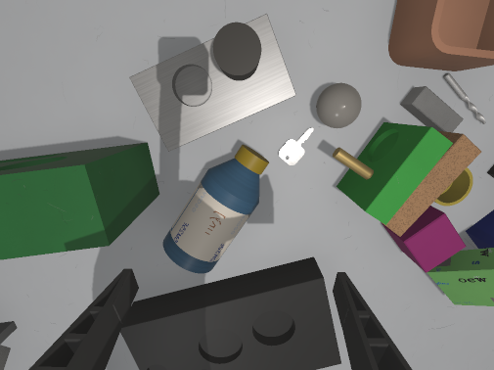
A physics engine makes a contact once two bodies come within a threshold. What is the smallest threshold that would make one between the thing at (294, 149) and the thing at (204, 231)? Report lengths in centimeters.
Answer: 2.1 centimetres
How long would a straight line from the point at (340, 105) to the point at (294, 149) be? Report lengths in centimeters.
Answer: 6.4 centimetres
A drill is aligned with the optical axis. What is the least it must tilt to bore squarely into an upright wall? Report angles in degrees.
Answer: 74 degrees
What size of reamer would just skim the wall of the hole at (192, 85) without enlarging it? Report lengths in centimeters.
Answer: 3.4 centimetres
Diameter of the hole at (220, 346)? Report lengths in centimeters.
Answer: 4.8 centimetres
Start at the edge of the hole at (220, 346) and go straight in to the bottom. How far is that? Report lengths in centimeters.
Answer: 0.8 centimetres
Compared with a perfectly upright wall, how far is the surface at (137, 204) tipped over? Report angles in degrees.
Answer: 0 degrees
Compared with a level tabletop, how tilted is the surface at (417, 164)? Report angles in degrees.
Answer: 0 degrees
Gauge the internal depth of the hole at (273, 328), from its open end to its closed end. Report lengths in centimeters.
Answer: 1.2 centimetres
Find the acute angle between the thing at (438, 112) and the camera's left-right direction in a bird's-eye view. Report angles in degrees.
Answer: 34 degrees
